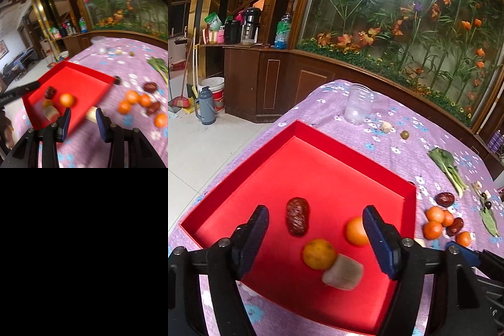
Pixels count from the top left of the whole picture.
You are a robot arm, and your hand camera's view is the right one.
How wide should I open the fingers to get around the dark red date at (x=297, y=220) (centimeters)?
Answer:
2.5 cm
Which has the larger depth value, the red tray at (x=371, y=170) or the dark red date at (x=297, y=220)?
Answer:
the red tray
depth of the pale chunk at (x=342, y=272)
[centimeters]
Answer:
13.4 cm
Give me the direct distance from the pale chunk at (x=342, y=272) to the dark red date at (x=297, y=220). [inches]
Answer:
2.8 in
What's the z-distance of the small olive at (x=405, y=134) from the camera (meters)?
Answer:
0.422 m
